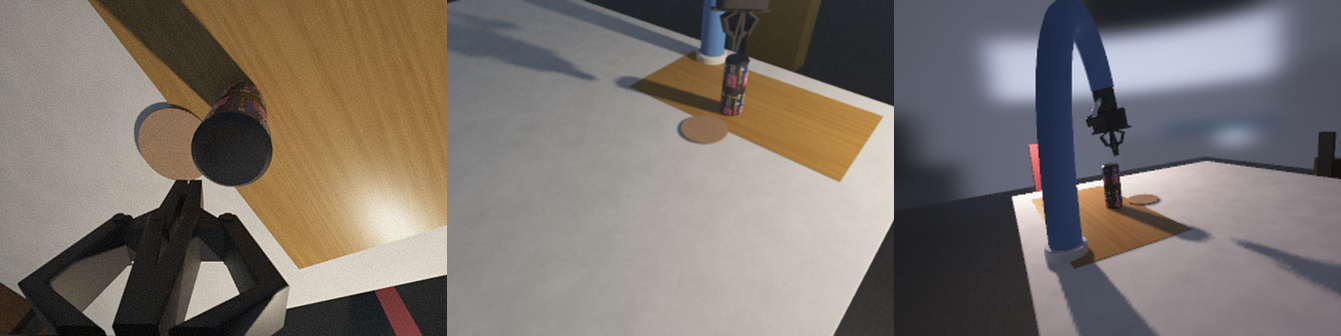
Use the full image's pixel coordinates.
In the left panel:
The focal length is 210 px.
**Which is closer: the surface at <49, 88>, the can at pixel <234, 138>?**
Closer: the can at pixel <234, 138>

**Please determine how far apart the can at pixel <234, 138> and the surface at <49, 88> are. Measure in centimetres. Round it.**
About 28 cm apart.

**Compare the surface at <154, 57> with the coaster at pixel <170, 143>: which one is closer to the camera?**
The surface at <154, 57>, I think.

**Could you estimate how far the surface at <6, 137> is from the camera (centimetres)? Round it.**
Depth: 32 cm.

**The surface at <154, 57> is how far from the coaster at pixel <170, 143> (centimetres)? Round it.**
Straight line: 10 cm.

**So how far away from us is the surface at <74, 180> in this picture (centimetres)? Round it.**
About 34 cm from the camera.

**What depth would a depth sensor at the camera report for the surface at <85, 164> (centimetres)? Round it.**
About 32 cm.

